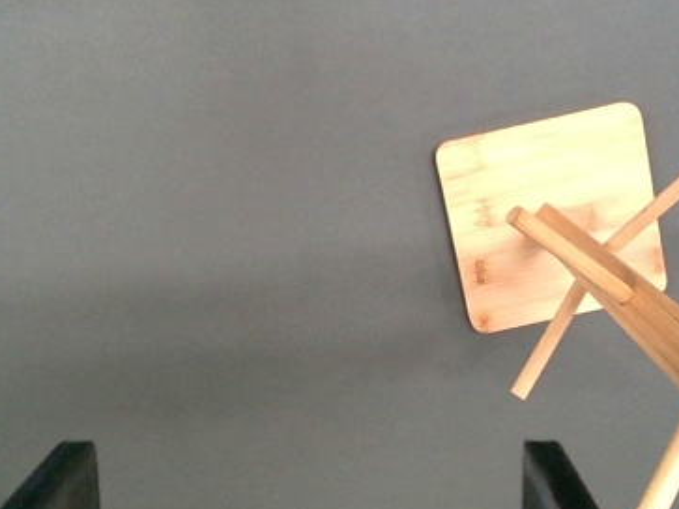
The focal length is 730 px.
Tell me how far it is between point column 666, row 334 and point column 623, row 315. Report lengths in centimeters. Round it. 4 cm
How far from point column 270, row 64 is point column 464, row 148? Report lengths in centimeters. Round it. 16 cm
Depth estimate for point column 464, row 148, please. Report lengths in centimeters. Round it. 55 cm
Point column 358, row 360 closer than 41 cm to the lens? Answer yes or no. no
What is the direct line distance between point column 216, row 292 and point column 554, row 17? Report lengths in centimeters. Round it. 34 cm
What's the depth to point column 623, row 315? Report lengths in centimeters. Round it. 35 cm
